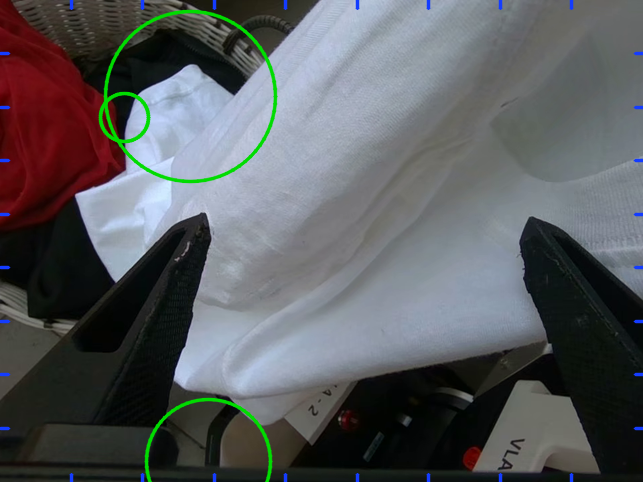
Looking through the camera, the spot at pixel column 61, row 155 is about 15 inches away.
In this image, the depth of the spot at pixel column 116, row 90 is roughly 18 inches.
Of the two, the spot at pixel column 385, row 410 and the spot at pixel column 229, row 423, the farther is the spot at pixel column 385, row 410.
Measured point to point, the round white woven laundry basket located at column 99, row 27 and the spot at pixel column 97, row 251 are 11 inches apart.
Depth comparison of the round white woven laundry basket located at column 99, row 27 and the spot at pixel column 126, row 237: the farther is the round white woven laundry basket located at column 99, row 27.
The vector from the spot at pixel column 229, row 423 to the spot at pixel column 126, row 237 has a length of 10 inches.
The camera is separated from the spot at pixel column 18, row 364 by 25 inches.
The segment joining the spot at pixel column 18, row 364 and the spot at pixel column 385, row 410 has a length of 21 inches.
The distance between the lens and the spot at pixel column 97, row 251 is 15 inches.
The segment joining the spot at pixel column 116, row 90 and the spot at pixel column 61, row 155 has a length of 4 inches.
